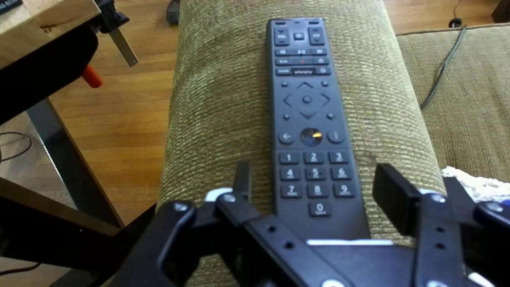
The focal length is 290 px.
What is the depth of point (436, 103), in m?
0.48
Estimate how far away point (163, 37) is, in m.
1.35
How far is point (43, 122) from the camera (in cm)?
104.2
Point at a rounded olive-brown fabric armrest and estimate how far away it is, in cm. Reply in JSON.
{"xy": [220, 122], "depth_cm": 21.5}
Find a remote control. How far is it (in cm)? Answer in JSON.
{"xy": [319, 208], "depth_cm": 14.3}
